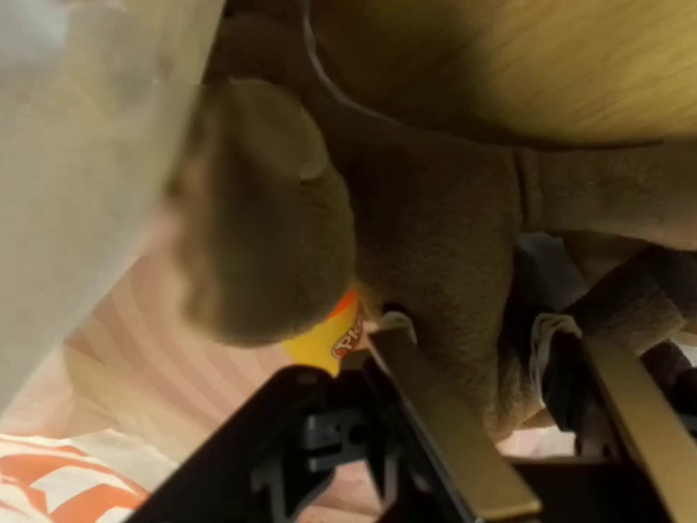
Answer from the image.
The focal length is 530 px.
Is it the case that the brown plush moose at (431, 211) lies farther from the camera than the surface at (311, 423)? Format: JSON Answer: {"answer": true}
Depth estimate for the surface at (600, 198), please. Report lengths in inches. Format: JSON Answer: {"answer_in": 6.0}
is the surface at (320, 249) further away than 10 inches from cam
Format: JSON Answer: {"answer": false}
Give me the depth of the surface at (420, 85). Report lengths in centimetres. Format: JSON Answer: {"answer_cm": 17.4}
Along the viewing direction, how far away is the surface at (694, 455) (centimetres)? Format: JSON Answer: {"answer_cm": 8.4}
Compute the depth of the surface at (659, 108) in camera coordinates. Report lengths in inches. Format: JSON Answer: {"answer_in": 5.8}
